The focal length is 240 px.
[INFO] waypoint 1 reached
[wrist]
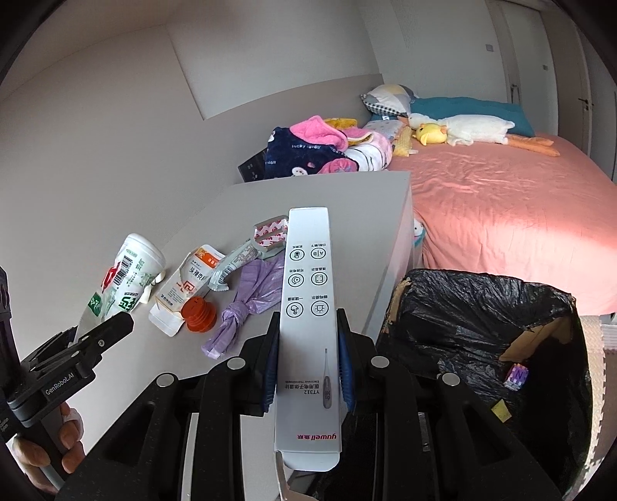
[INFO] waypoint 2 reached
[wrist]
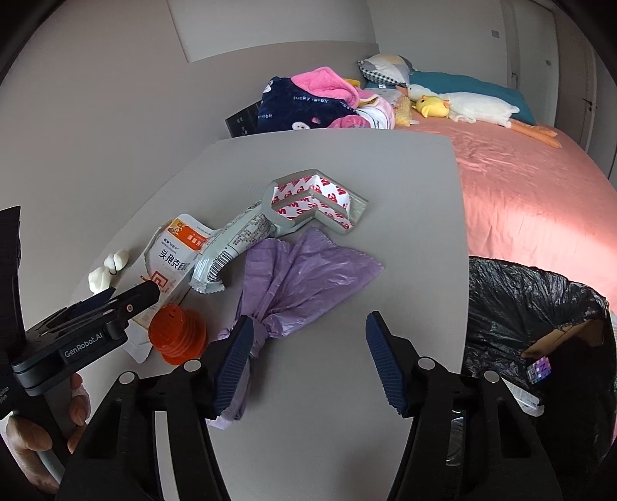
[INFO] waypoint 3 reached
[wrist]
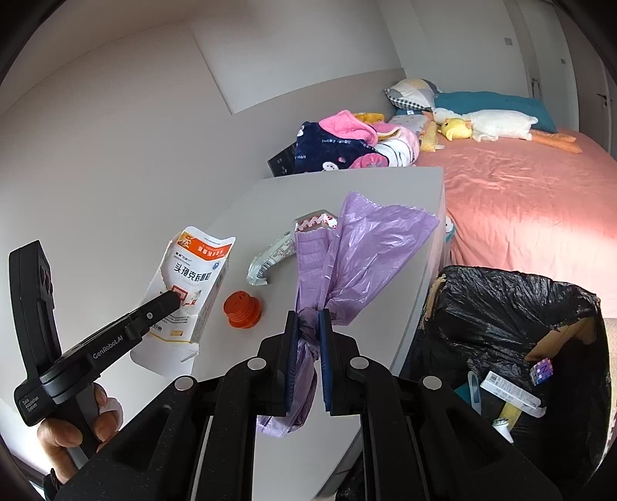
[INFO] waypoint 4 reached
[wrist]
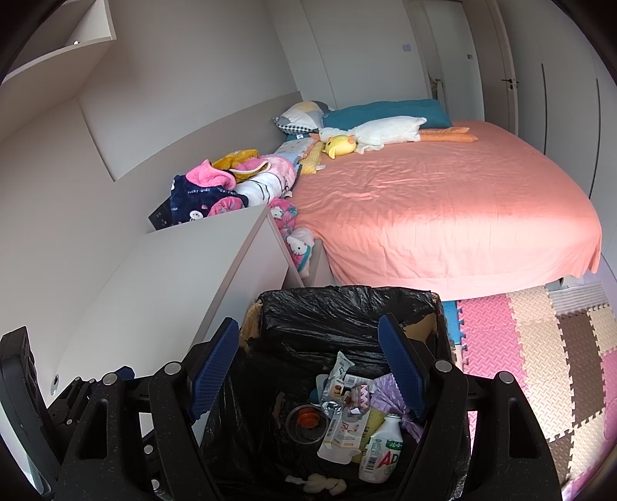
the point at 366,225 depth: 33.0 inches
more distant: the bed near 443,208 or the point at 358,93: the point at 358,93
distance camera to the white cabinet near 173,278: 15.6 inches
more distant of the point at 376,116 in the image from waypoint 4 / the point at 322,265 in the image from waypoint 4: the point at 376,116 in the image from waypoint 4
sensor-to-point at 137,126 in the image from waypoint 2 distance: 11.7 inches
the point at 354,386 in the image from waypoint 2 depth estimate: 4.7 inches
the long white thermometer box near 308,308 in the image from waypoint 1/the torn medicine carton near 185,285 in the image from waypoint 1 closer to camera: the long white thermometer box
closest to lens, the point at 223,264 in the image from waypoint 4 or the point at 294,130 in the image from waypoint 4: the point at 223,264 in the image from waypoint 4
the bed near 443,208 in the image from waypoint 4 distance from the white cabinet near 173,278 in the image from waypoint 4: 34.2 inches
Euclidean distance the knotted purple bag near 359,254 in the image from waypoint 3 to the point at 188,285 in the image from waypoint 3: 6.2 inches
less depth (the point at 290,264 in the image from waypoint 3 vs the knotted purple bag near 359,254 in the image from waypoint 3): the knotted purple bag near 359,254 in the image from waypoint 3
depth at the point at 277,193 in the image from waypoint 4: 37.9 inches
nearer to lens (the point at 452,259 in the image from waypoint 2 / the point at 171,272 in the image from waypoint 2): the point at 452,259 in the image from waypoint 2
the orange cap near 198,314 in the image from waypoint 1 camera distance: 9.6 inches
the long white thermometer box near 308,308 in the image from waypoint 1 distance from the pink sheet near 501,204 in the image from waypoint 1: 36.5 inches
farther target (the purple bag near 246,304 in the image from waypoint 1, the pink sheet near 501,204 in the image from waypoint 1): the pink sheet
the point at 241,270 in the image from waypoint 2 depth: 7.6 inches
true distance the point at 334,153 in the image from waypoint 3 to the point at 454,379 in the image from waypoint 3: 24.5 inches
